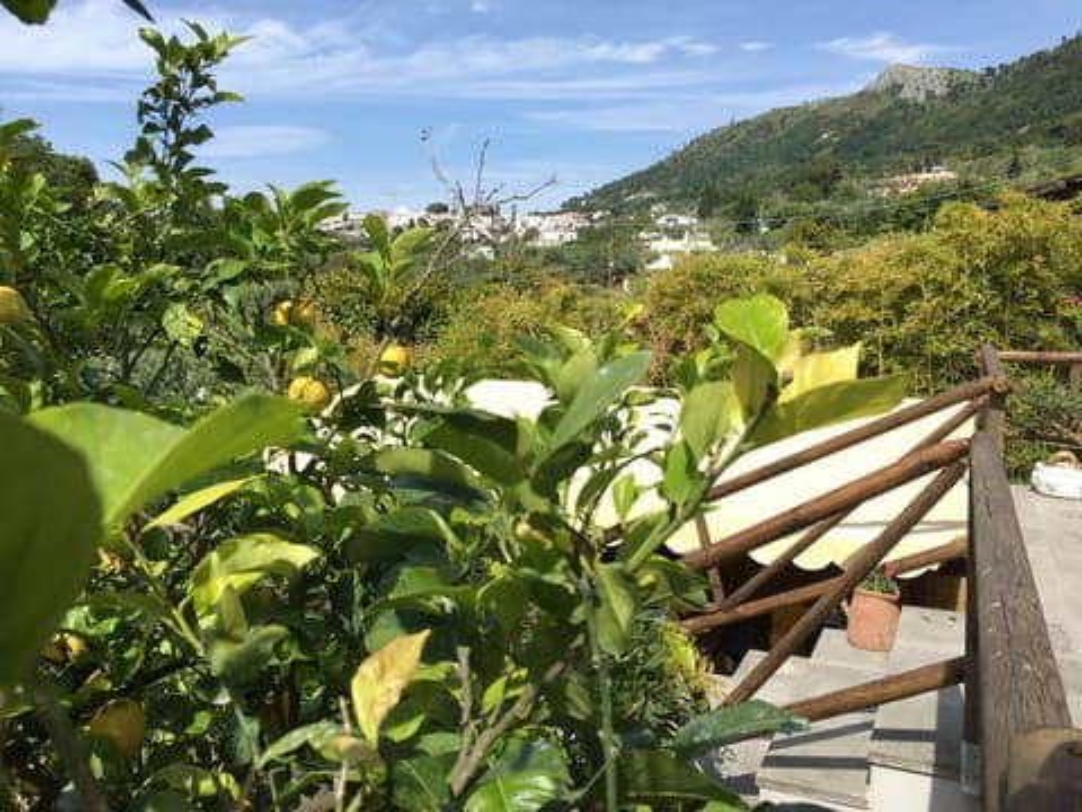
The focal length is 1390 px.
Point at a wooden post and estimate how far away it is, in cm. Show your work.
Position in the image: (848, 580)
Edge pixels: (731, 702), (961, 461)
Size in pixels = sqrt((961 - 731)**2 + (702 - 461)**2) = 333 px
Real size ~ 117.6 cm
Distance = focal length * real size / size in pixels = 1390 * 117.6 / 333 = 490.9 cm
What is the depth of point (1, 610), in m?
2.382
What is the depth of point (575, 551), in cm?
276.5
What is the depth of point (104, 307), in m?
3.341
